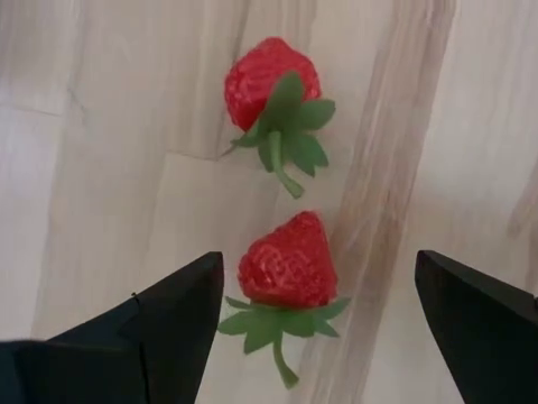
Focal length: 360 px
* **the red strawberry at x=286, y=275 depth value:** 10.7 centimeters
* **TCP line-up move for the red strawberry at x=286, y=275:** 1.0 centimeters left, 0.1 centimeters down
